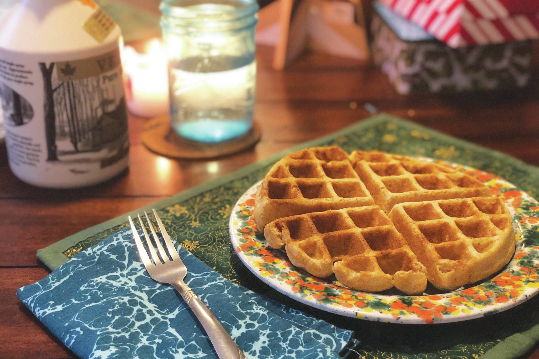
What's the camera's distance to the golden brown waffle at pixel [350, 249]?
a) 22.6 in
b) 12.8 in
a) 22.6 in
Which is farther out, the cork coaster or the fork tine at pixel [157, 240]?
a) the cork coaster
b) the fork tine
a) the cork coaster
Next: overall length of the lit candle.
a) 13.1 in
b) 2.9 in
c) 6.2 in
b) 2.9 in
Can you estimate how long the cork coaster is?
a) 4.0 in
b) 13.7 in
c) 2.2 in
d) 7.4 in
a) 4.0 in
